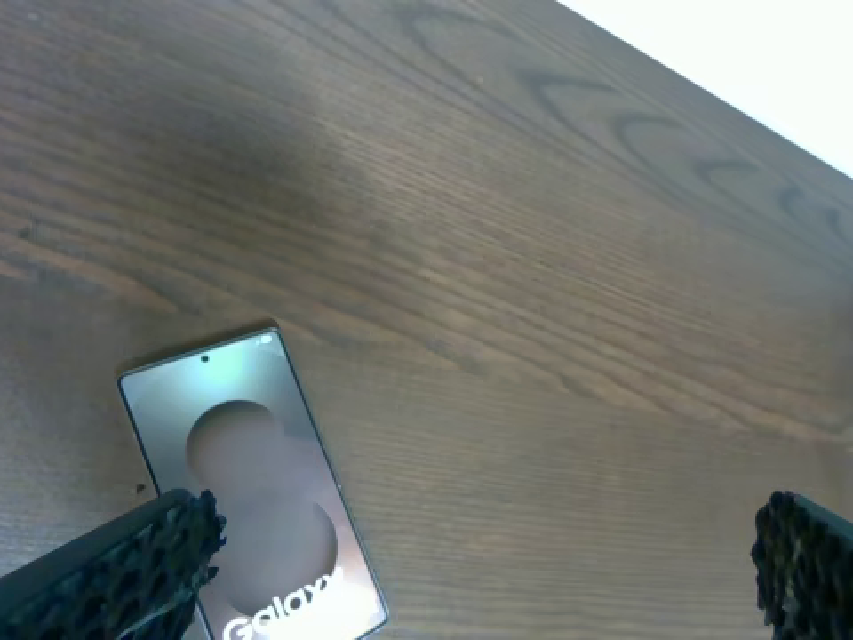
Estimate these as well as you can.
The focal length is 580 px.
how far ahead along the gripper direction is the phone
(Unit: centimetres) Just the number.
15.7
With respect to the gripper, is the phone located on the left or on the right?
left
